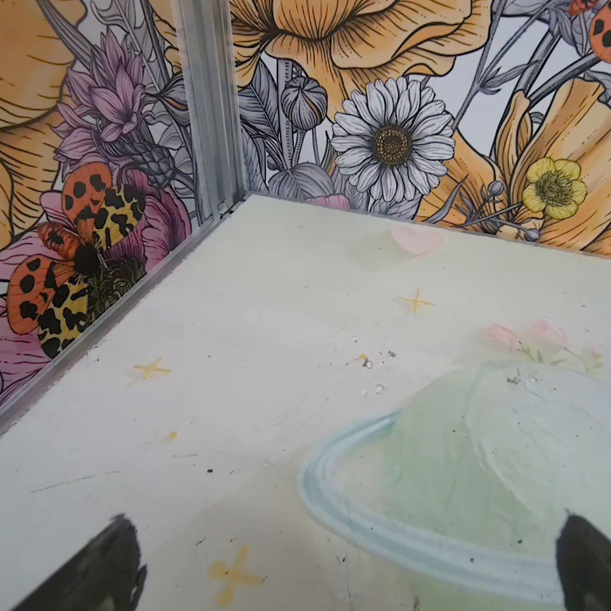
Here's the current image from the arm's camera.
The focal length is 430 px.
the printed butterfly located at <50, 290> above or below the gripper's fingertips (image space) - above
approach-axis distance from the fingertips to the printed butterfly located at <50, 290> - 9.2 in
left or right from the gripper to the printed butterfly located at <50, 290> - left
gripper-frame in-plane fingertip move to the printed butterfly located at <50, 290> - left: 8.8 in, down: 1.9 in
